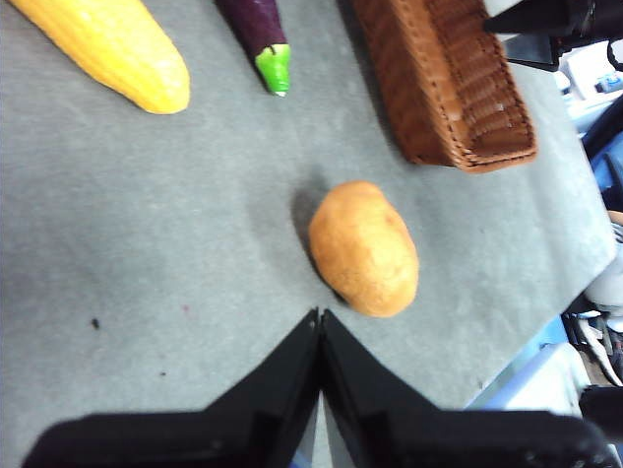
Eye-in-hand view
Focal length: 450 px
[request] Quick sanity check: the potato more than 20 cm out from the camera?
[reply] yes
[request] Distance of the spot at pixel (244, 62) from the lens? Tell me briefly.
[reply] I'd say 30.7 cm.
[request] Determine the distance from the spot at pixel (334, 390) to the spot at pixel (171, 168). Tell me briefly.
[reply] roughly 18.4 cm
